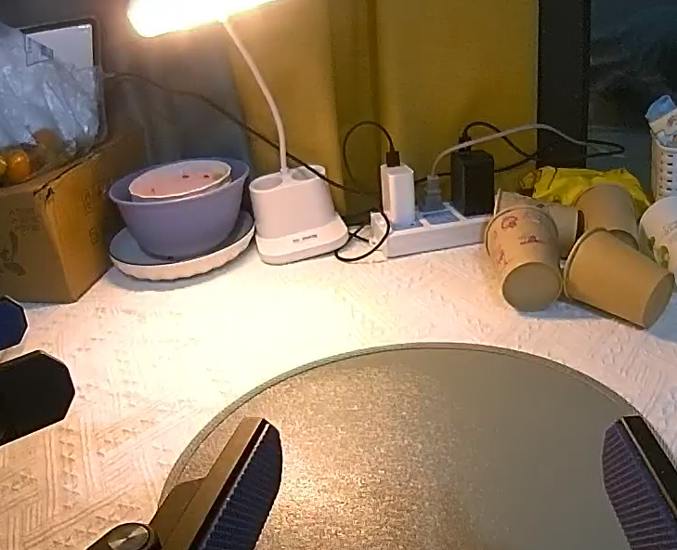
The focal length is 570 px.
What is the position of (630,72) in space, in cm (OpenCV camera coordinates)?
(42.2, -30.6, 73.0)

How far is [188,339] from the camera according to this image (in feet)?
1.642

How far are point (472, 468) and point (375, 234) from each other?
0.356 m

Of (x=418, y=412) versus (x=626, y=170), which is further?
(x=626, y=170)

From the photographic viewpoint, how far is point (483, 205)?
61.6cm

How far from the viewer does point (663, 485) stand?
7.9 cm

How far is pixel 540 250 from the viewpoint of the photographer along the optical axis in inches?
18.28

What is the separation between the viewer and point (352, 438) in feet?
1.190

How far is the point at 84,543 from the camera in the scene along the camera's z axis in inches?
11.83

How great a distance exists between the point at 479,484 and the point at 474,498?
0.039 feet

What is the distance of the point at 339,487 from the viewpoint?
32.5 cm

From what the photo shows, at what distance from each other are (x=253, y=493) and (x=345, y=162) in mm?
584

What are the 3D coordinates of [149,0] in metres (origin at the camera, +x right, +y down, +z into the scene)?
(-0.174, -0.234, 0.440)

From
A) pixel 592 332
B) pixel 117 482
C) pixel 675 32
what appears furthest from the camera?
pixel 675 32

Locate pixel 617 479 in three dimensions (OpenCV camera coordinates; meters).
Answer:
(0.054, 0.041, 0.098)

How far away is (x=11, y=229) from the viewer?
0.540 meters

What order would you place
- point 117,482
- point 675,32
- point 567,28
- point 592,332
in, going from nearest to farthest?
1. point 117,482
2. point 592,332
3. point 567,28
4. point 675,32

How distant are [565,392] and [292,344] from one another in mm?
225

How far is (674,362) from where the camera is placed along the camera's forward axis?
1.237 ft

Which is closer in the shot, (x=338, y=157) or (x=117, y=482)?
(x=117, y=482)

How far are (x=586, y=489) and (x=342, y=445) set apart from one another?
0.154 m

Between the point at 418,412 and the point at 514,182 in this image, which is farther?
the point at 514,182

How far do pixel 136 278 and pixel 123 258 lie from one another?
0.091 feet
